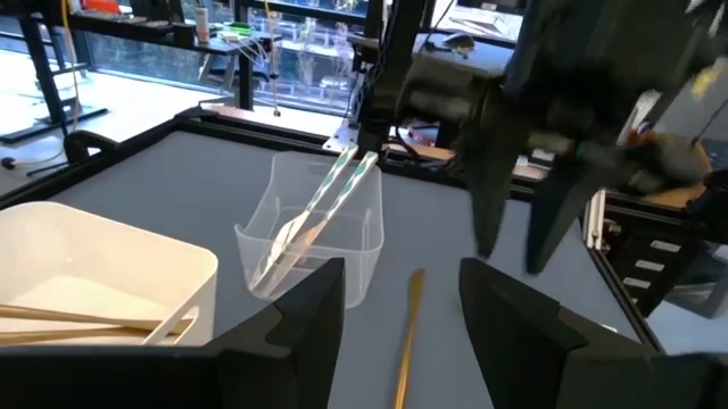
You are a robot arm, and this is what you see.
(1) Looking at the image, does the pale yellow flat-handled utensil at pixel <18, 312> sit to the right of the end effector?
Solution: No
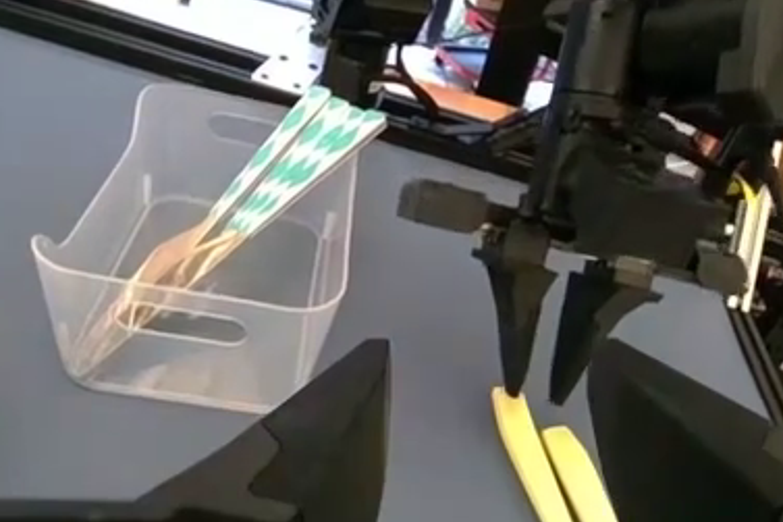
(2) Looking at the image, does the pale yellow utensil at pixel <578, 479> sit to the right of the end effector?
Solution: Yes
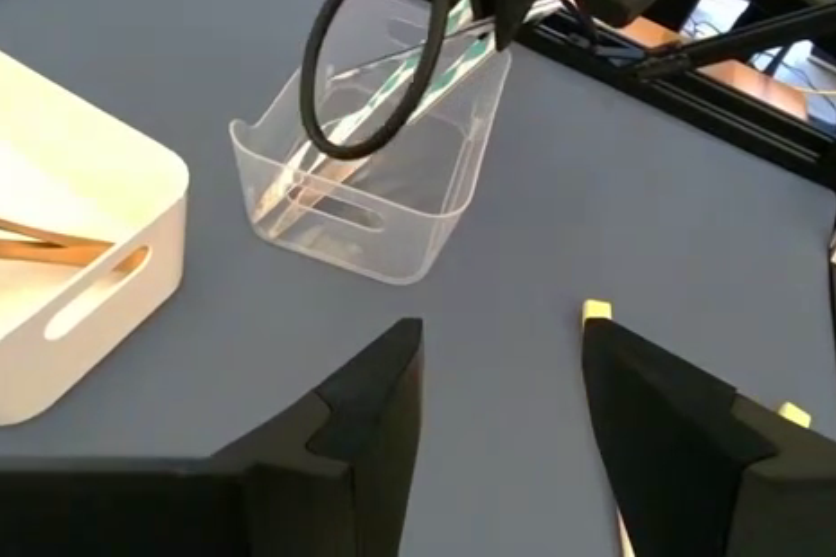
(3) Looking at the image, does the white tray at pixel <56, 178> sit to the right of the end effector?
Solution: No
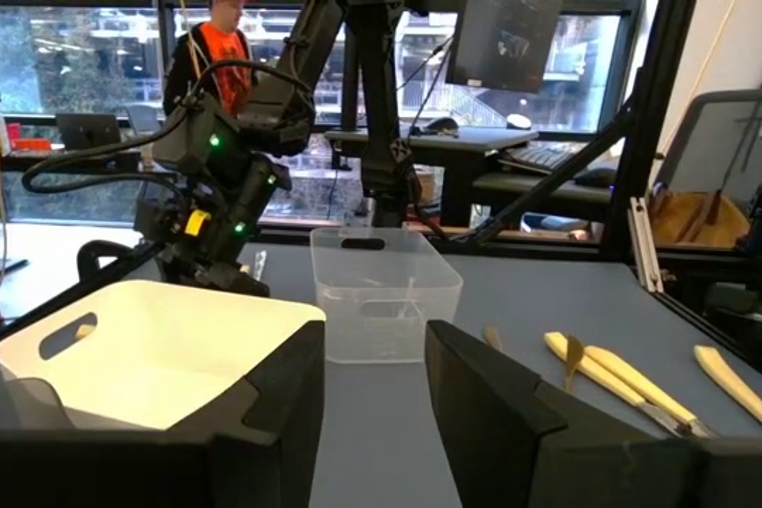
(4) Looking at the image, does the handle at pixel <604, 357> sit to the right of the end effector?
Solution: Yes
